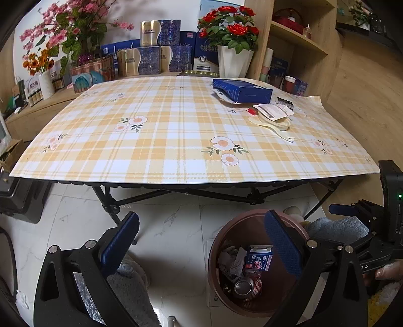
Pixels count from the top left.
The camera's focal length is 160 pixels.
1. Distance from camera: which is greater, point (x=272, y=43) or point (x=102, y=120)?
point (x=272, y=43)
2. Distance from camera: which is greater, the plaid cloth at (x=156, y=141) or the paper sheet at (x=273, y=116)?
paper sheet
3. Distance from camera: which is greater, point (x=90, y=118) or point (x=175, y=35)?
point (x=175, y=35)
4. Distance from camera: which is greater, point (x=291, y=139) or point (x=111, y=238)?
point (x=291, y=139)
